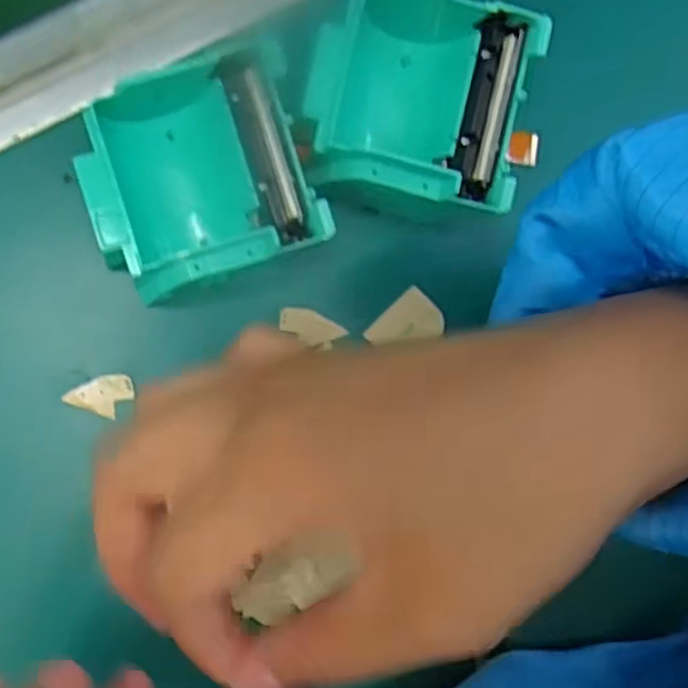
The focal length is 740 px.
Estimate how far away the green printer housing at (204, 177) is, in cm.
27.4
